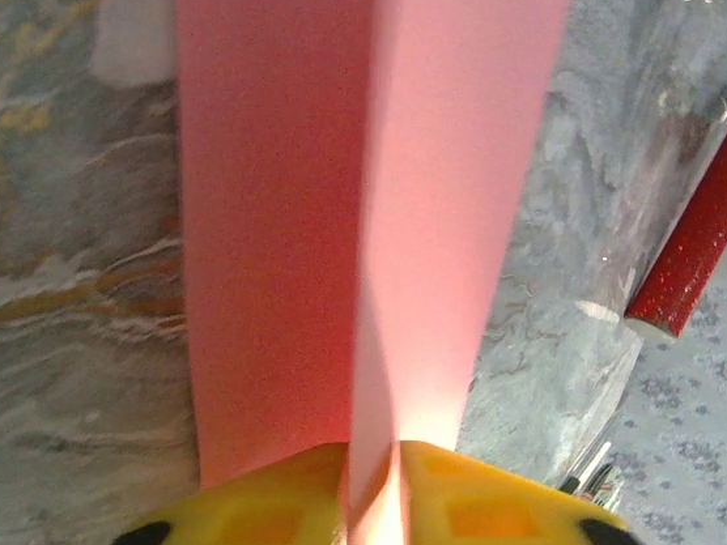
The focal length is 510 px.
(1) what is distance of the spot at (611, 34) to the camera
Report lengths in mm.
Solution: 165mm
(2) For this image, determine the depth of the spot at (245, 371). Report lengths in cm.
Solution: 8.3cm
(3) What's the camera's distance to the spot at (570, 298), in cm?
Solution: 24.6cm
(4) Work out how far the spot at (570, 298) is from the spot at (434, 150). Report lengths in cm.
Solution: 16.7cm
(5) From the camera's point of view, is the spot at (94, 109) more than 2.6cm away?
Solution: yes
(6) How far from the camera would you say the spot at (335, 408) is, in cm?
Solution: 9.8cm
